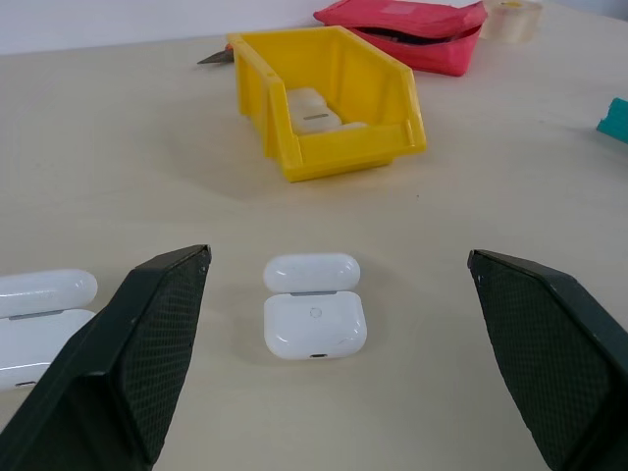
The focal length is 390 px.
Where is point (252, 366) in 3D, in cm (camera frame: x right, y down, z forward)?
(-3.0, 6.7, 19.9)

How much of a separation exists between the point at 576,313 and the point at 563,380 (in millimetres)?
12

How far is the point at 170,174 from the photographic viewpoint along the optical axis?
1.046 ft

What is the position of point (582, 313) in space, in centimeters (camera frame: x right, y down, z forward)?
(4.6, 1.3, 6.4)

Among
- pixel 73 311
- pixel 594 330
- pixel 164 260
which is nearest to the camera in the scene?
pixel 594 330

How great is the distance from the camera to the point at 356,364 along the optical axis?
19.9 cm

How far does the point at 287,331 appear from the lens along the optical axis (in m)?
0.188

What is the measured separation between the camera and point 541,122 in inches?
16.11

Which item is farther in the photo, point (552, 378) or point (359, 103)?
point (359, 103)

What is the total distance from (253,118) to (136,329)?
0.333 meters

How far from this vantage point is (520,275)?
78mm

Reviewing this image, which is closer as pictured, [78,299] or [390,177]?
[78,299]

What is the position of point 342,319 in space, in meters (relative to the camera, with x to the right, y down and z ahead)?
(0.016, 0.042, 0.196)

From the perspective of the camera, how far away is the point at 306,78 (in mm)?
383

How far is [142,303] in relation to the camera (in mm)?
65

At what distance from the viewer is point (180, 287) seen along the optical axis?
0.080 m

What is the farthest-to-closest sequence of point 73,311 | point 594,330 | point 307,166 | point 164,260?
point 307,166 → point 73,311 → point 164,260 → point 594,330

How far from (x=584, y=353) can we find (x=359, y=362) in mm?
148

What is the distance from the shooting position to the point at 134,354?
60mm

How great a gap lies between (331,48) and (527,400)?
369 mm

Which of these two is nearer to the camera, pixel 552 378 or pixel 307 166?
pixel 552 378

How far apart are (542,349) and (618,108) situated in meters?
0.436

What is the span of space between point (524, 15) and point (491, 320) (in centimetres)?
69.2
